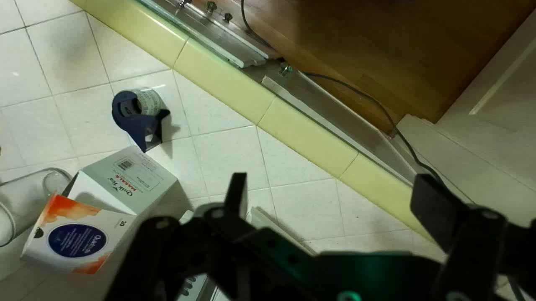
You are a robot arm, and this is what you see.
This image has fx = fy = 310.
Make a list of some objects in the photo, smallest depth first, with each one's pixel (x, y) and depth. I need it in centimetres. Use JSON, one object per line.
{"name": "blue tape dispenser", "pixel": [140, 113], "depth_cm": 46.2}
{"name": "clear glass jar", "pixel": [23, 199], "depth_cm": 47.0}

